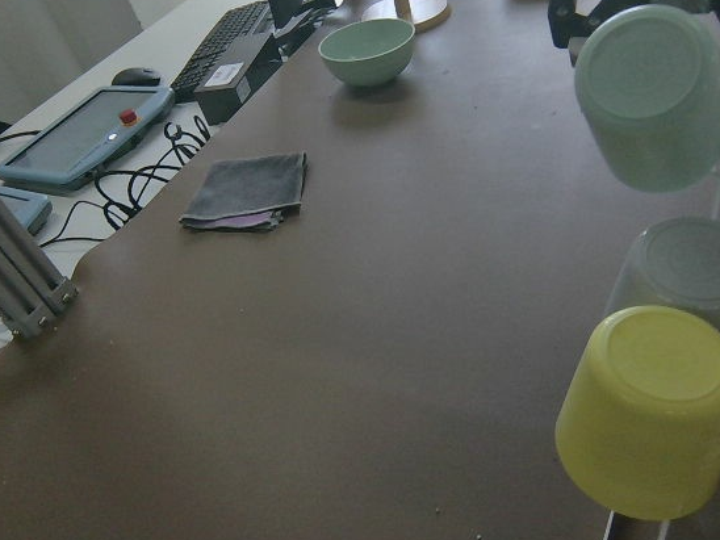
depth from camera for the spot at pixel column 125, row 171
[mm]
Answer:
897
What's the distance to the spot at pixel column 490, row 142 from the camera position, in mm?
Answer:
668
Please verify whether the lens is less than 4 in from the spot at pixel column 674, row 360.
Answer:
no
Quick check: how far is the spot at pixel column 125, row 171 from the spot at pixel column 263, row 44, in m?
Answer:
0.407
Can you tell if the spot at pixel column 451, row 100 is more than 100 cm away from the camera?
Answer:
no
